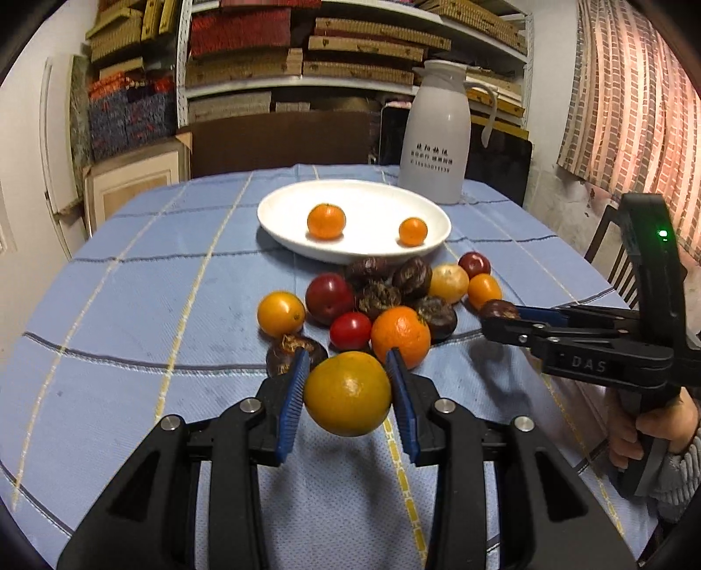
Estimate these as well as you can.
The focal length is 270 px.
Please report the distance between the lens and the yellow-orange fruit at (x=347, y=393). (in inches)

3.6

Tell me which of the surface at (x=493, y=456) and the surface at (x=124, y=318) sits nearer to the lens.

surface at (x=493, y=456)

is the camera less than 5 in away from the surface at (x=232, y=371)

Nope

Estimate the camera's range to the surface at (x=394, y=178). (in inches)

23.8

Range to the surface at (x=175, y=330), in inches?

8.0

